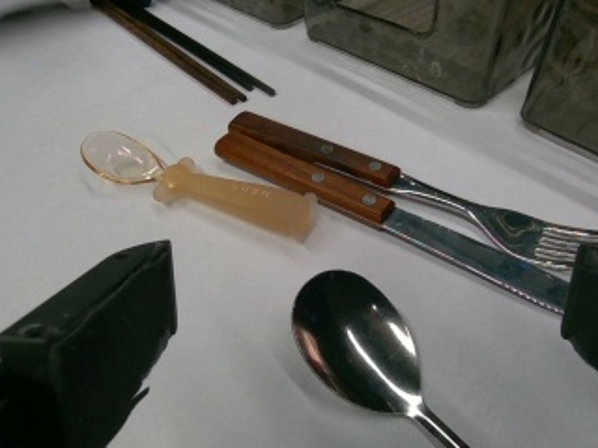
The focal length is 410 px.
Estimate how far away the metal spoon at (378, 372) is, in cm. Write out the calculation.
True span ≈ 2.9 cm
Edge pixels: (348, 399), (414, 340)
Span in the image = sqrt((414 - 348)^2 + (399 - 340)^2) = 89 px
Distance from the camera = focal length * true span / span in the image = 410 * 2.9 / 89 = 13.4 cm
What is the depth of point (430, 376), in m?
0.132
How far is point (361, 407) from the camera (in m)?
0.127
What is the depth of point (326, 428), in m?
0.125
